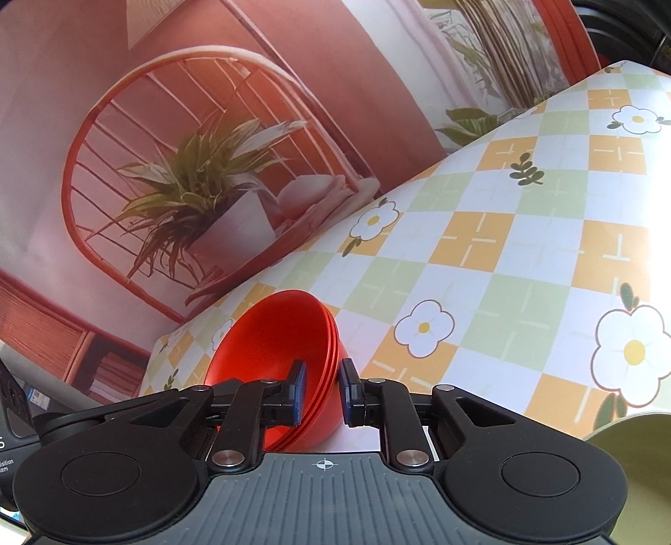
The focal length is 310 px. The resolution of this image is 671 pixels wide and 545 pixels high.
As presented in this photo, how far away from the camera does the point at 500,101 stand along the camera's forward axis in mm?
352

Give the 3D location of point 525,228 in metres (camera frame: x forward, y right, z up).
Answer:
(0.184, 0.145, 0.045)

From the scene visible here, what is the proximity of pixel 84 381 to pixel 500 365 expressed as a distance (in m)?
0.76

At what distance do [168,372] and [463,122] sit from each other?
0.57 metres

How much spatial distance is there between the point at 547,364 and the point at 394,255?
6.18 inches

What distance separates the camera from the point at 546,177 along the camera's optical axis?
0.19 metres

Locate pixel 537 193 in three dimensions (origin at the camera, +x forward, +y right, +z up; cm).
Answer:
(19.1, 16.7, 7.6)

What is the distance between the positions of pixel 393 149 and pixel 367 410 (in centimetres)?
40.7

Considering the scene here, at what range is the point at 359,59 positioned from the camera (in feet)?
1.04

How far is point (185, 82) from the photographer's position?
291mm

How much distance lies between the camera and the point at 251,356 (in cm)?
20.7

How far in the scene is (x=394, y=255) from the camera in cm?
25.9

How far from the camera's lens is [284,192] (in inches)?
17.08

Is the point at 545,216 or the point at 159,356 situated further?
the point at 159,356

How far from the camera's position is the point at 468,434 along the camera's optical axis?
6.1 centimetres

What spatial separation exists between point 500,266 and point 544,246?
1.42 inches

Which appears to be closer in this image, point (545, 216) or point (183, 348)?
point (545, 216)

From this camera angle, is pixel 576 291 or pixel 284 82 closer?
pixel 576 291

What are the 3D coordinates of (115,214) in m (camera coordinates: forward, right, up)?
(0.374, -0.297, 0.114)

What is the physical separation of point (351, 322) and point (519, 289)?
0.429 ft

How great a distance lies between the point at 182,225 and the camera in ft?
1.40

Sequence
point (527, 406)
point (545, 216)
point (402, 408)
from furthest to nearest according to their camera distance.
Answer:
point (545, 216) > point (527, 406) > point (402, 408)

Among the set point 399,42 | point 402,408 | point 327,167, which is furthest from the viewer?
point 327,167
